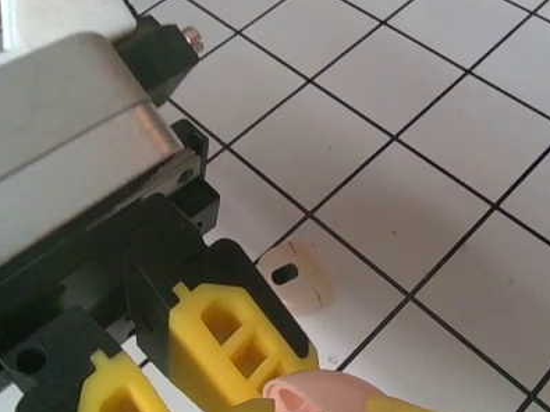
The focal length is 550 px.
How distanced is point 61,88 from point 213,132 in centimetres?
40.5

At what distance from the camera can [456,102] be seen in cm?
46.5

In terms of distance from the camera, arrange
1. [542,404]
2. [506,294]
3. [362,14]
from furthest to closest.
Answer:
[362,14]
[506,294]
[542,404]

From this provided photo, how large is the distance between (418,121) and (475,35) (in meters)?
0.118

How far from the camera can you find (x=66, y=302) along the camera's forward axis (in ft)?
0.454

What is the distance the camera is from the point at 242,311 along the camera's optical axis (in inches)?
5.61

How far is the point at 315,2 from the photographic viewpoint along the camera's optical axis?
1.830ft

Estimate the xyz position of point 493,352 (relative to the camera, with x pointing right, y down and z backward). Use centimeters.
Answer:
(14.4, 9.6, -34.9)

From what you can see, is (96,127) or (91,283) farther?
(91,283)

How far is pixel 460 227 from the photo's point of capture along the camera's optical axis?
0.401m

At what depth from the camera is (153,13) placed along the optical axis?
0.580 meters

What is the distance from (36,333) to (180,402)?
10.12 inches

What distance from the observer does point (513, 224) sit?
1.302ft

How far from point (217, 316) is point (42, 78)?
8.1 centimetres

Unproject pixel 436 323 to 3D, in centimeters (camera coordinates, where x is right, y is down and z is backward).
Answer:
(11.0, 8.0, -36.6)

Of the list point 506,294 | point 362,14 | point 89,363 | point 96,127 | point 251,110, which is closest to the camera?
point 96,127

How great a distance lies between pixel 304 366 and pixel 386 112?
0.358 meters

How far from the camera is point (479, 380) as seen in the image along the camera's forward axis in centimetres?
34.1

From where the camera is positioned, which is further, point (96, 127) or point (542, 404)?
point (542, 404)

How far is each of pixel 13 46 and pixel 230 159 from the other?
14.80 inches

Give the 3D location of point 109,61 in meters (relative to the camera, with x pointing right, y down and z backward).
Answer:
(-0.025, -0.022, -0.085)

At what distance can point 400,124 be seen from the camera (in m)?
0.460

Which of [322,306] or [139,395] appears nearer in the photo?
[139,395]
